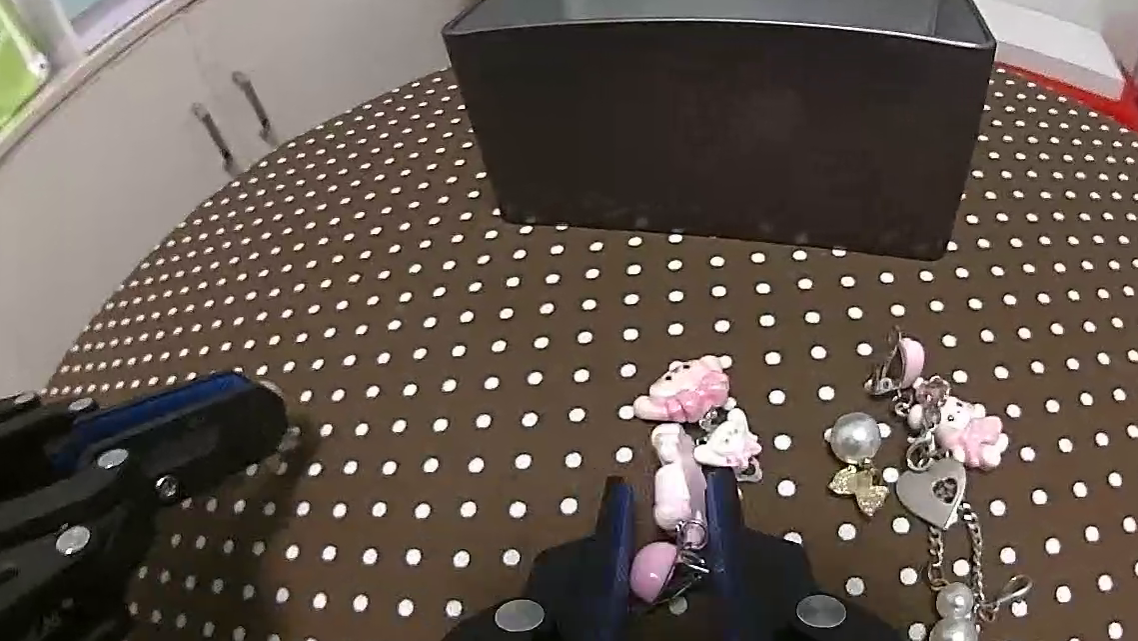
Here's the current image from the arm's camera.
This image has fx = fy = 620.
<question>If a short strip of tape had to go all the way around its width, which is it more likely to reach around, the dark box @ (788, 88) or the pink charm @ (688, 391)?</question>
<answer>the pink charm</answer>
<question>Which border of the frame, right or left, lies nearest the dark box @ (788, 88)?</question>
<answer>right</answer>
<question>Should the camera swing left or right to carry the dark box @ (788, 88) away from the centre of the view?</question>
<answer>left</answer>
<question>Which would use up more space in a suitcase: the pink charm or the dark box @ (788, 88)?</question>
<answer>the dark box</answer>
